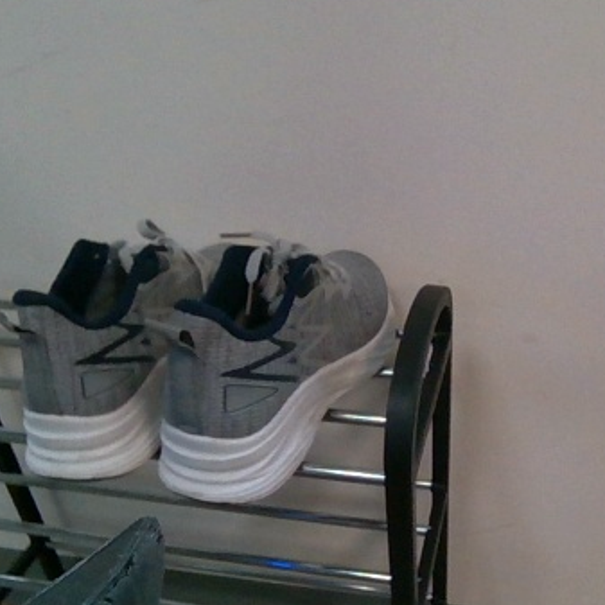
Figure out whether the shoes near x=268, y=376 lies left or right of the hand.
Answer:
left
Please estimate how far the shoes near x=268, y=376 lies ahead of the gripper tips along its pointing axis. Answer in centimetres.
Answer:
28.5 cm
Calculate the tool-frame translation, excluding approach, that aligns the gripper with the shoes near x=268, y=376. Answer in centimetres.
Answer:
left 8.7 cm / down 13.4 cm
